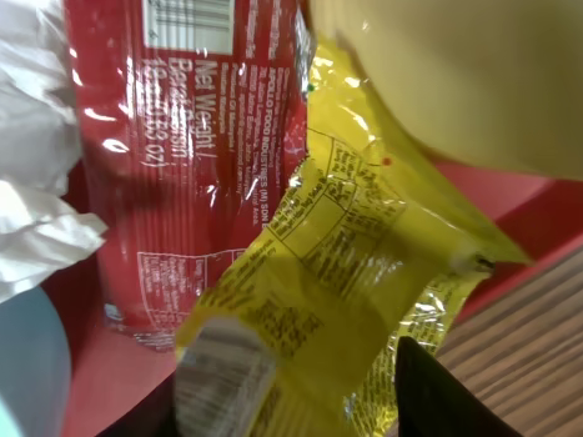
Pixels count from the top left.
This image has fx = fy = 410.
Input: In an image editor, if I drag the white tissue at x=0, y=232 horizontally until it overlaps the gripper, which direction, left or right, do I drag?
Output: right
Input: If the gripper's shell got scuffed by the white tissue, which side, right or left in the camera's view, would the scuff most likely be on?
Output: left
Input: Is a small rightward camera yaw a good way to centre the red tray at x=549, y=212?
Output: yes
